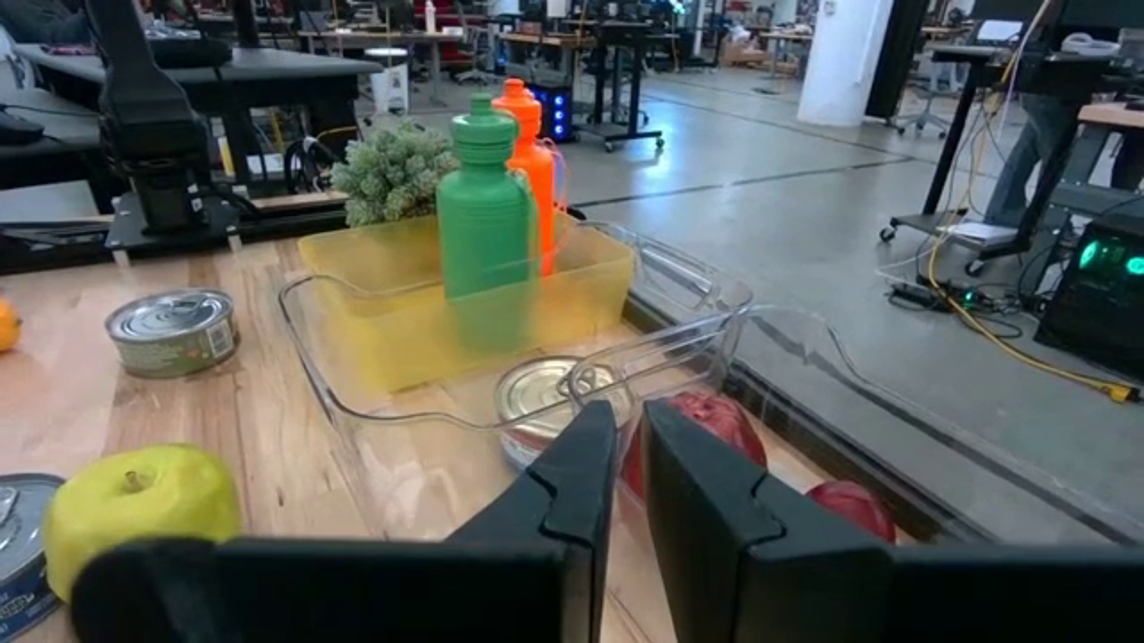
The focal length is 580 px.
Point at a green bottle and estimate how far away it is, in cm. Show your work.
Pixel: (483, 193)
Endpoints: (475, 95), (492, 287)
Span in the image = √((492 − 475)² + (287 − 95)²) = 193 px
Actual span ≈ 14.1 cm
Depth = focal length × actual span / span in the image = 580 × 14.1 / 193 = 42.4 cm
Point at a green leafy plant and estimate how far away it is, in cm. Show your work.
Pixel: (399, 161)
Endpoints: (381, 131), (410, 217)
Span in the image = √((410 − 381)² + (217 − 131)²) = 91 px
Actual span ≈ 8.9 cm
Depth = focal length × actual span / span in the image = 580 × 8.9 / 91 = 56.7 cm
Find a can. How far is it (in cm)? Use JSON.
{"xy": [172, 331], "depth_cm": 43.2}
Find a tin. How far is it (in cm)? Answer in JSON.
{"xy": [533, 384], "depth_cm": 36.9}
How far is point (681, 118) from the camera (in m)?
6.015
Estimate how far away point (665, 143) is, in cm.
514.0
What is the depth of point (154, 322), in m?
0.443
